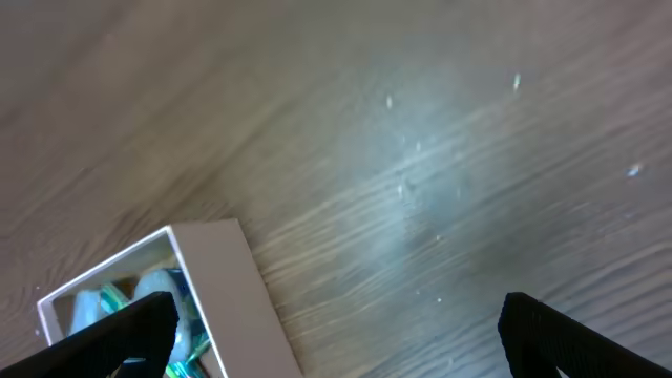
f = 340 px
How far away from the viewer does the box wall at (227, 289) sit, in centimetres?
Approximately 31.8 centimeters.
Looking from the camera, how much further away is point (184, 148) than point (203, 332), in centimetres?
Approximately 11.6 centimeters.
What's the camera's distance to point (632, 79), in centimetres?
Approximately 27.7 centimeters.
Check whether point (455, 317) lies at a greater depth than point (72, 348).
Yes.
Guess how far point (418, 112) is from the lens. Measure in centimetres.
Approximately 33.1 centimeters.
